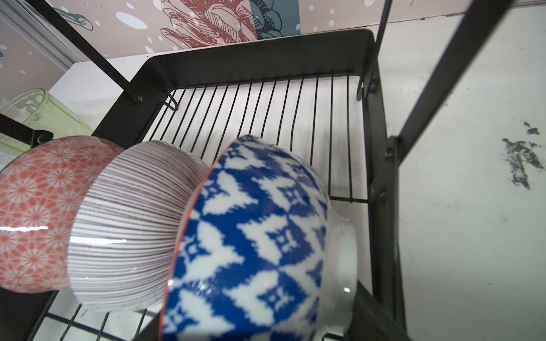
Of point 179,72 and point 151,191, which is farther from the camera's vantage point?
point 179,72

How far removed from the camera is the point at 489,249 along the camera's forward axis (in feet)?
0.47

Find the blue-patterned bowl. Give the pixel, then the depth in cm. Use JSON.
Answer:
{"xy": [251, 236], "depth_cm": 5.8}

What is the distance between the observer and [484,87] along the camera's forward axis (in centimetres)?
20.8

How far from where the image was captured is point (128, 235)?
9.8 centimetres

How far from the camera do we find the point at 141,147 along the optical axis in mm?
122

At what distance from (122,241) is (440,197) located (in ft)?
0.77

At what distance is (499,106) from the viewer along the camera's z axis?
19.4 centimetres

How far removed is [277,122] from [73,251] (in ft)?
0.63

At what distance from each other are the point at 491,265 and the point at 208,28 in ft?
1.69

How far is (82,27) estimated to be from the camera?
45.6cm

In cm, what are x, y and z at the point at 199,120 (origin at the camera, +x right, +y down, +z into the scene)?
(-9.9, -6.0, 26.1)

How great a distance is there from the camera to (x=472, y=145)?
0.18 m

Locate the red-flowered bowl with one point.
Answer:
(38, 212)

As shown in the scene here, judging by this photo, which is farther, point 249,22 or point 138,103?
point 249,22

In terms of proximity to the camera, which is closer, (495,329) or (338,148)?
(495,329)

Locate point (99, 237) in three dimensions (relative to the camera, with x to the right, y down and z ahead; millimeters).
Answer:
(-85, 33, 94)

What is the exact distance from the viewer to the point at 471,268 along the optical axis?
5.60 inches

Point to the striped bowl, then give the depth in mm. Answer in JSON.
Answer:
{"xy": [133, 221], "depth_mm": 99}

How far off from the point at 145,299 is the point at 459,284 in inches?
8.39
